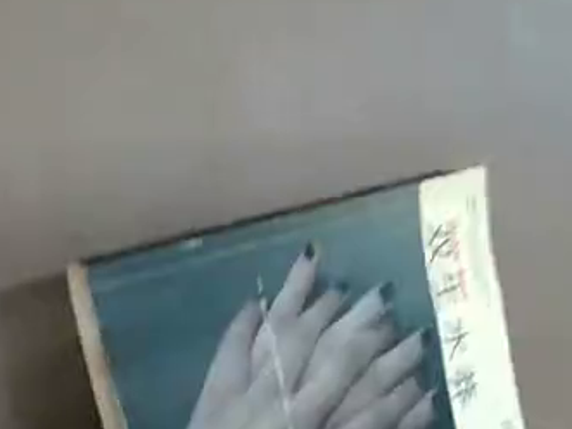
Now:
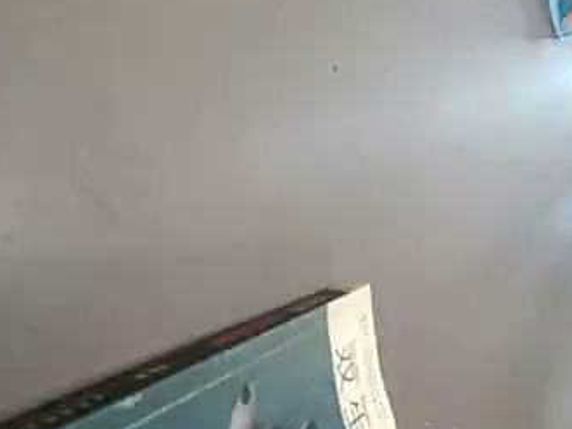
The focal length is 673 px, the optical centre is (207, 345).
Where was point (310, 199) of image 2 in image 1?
[432, 86]
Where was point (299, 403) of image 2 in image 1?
[376, 267]
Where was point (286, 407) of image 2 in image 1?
[359, 267]
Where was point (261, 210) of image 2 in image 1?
[371, 98]
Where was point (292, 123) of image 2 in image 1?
[418, 12]
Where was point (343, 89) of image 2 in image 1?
out of view
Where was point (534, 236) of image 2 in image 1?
out of view
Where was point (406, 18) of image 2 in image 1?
out of view
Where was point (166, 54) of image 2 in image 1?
out of view
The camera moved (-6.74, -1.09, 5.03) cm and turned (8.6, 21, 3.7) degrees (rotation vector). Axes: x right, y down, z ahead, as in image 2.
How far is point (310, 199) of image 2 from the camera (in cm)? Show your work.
Same point in image 1: (432, 86)
Lens distortion: small
With the camera's turn undone = (432, 86) rotated by (-8.6, -21, -3.7) degrees = (161, 201)
Parallax in x = 161 − 310 = -149 px
Pixels from centre = 161 − 207 = -46 px
Depth = (focal length × move right − pixels from centre × move ahead) / parallax = (673 × (-6.74) − (-46) × 5.03) / (-149) = (-4536.02 − (-231.38)) / (-149) = -4304.64 / (-149) = 28.9 cm
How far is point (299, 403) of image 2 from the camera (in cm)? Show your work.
Same point in image 1: (376, 267)
Lens distortion: small
With the camera's turn undone = (376, 267) rotated by (-8.6, -21, -3.7) degrees = (123, 368)
Parallax in x = 123 − 299 = -176 px
Pixels from centre = 123 − 207 = -84 px
Depth = (focal length × move right − pixels from centre × move ahead) / parallax = (673 × (-6.74) − (-84) × 5.03) / (-176) = (-4536.02 − (-422.52)) / (-176) = -4113.5 / (-176) = 23.4 cm
